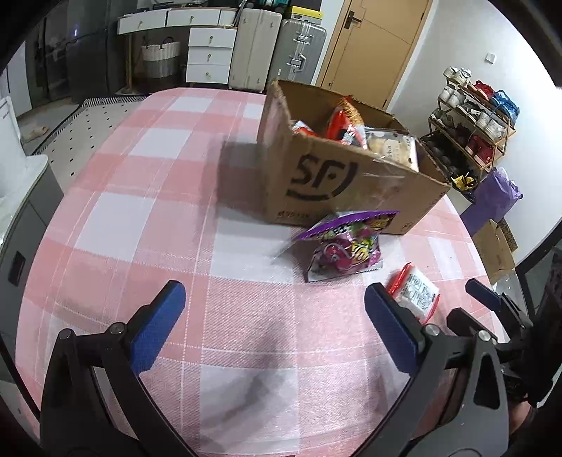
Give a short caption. Robot gripper above snacks on a checked tablecloth
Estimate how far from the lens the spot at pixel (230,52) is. Approximately 55.9 in.
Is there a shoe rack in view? Yes, on the right.
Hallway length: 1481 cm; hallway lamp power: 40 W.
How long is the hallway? The hallway is 1481 cm long.
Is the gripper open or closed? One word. Open
